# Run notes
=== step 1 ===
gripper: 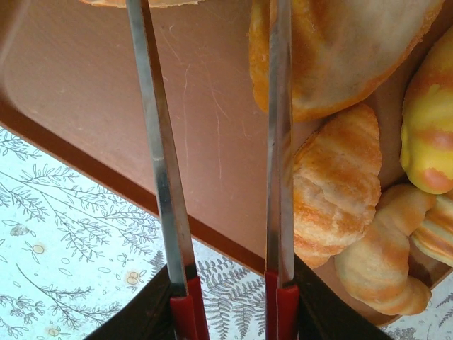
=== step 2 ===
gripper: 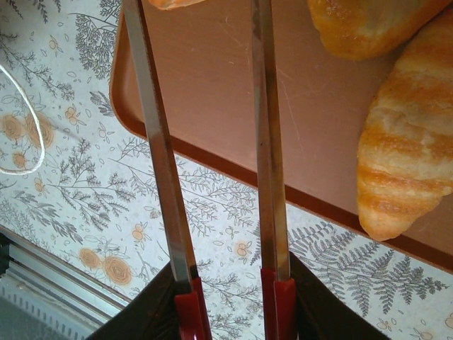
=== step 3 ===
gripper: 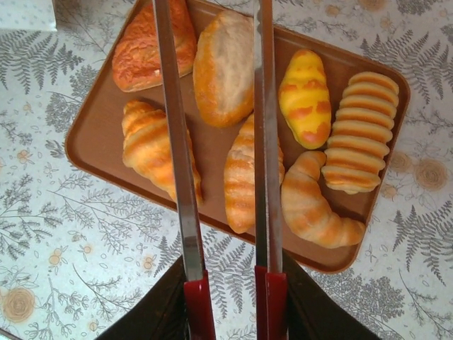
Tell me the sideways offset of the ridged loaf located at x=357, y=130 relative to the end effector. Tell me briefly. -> Best guess: 14.2 centimeters right.
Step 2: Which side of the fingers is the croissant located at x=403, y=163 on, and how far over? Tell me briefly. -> Maybe 9.7 centimeters right.
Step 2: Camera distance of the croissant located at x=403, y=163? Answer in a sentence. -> The depth is 15.4 centimeters.
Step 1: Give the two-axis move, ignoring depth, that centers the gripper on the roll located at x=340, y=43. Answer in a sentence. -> Slide 5.1 centimeters right and 6.8 centimeters up.
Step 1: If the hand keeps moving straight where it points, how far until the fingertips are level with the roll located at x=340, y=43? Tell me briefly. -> 7.1 centimeters.
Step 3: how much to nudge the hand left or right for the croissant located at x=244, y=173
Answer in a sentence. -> My estimate is 1.5 centimeters right.
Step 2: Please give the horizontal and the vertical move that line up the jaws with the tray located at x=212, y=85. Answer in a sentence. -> That's 1.4 centimeters left and 3.5 centimeters up.
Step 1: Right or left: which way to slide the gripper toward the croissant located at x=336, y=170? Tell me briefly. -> The croissant located at x=336, y=170? right.
